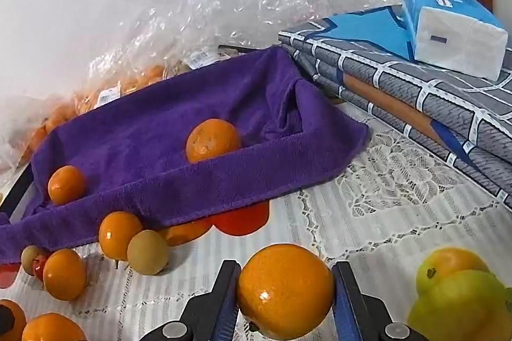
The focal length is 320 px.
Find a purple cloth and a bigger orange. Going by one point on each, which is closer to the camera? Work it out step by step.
Purple cloth: pixel (125, 146), depth ~ 31.2 cm
Bigger orange: pixel (284, 288), depth ~ 9.5 cm
Comparison: 9.5 < 31.2
Closer: bigger orange
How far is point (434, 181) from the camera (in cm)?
18.6
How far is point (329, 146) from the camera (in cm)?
19.7
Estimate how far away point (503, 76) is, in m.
0.244
